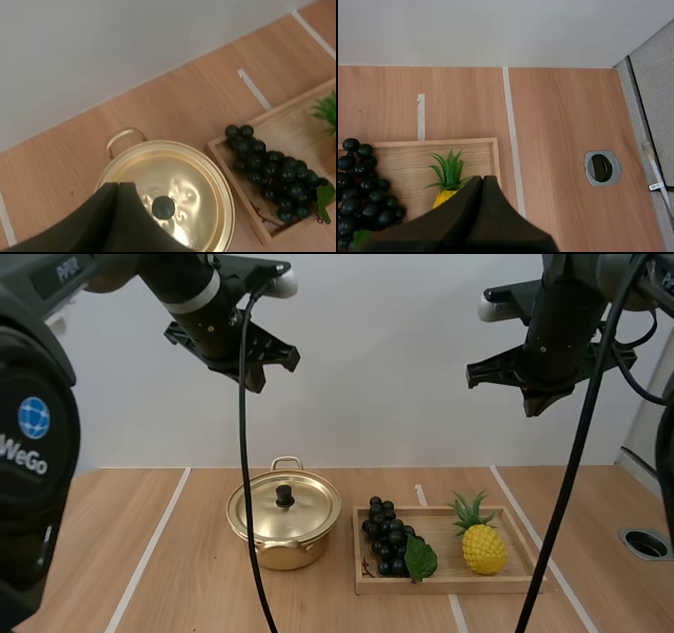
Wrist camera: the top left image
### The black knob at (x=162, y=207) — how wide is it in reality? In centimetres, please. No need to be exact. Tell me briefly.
The black knob at (x=162, y=207) is roughly 3 centimetres across.

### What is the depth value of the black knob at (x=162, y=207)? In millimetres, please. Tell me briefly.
From the viewpoint of this photo, the black knob at (x=162, y=207) is 298 millimetres away.

